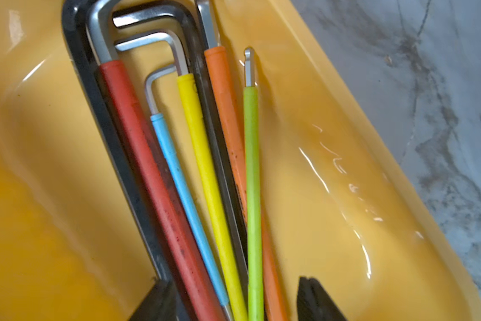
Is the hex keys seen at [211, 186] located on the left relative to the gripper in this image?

Yep

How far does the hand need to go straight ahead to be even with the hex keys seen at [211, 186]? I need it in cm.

6.4 cm

